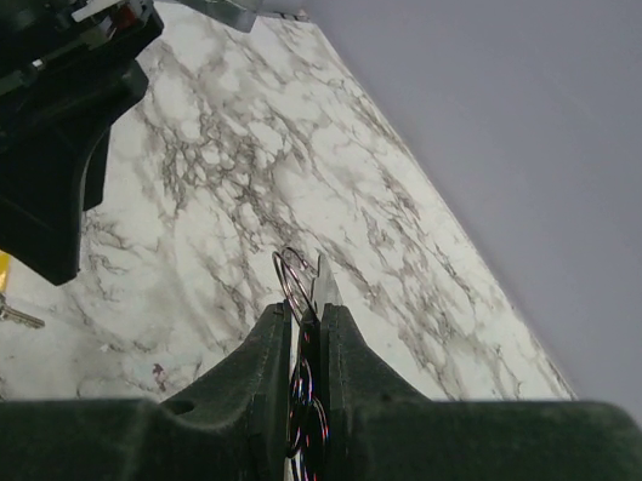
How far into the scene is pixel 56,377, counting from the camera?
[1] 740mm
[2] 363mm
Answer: 2
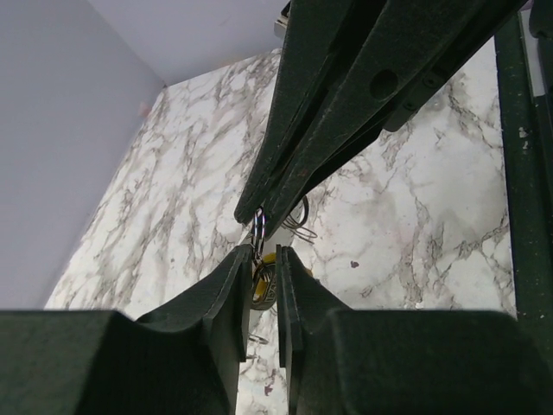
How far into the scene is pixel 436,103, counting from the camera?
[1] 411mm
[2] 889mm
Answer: 1
